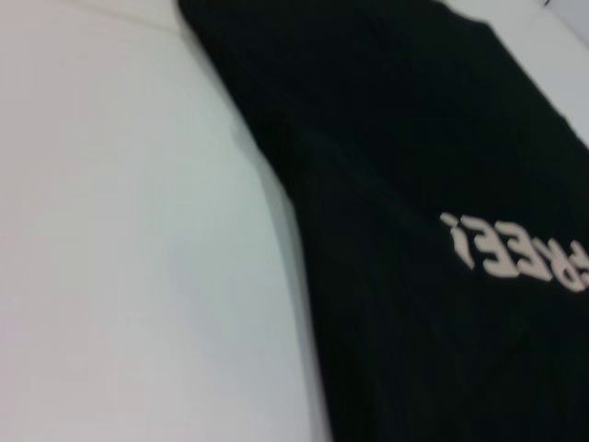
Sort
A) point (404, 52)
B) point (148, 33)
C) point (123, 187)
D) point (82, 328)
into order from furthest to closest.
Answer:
point (404, 52) → point (148, 33) → point (123, 187) → point (82, 328)

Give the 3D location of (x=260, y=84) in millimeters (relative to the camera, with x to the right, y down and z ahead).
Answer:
(-20, -101, 403)

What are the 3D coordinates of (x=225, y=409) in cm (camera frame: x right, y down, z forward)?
(-2.5, 7.4, 22.5)

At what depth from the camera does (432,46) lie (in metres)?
0.644

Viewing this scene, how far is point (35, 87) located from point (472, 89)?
463 millimetres

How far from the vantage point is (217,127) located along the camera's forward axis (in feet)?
1.157

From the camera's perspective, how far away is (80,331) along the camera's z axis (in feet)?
0.713

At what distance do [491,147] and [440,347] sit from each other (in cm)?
28.8

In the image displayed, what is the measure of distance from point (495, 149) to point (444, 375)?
0.305m

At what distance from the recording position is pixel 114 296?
235mm

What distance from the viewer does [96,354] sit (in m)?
0.215

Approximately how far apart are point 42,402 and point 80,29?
0.805 ft

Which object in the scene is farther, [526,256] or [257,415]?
[526,256]

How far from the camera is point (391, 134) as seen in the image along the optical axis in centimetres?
45.4

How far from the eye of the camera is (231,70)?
0.400m

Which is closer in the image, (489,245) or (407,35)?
(489,245)

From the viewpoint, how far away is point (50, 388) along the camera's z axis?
7.80 inches
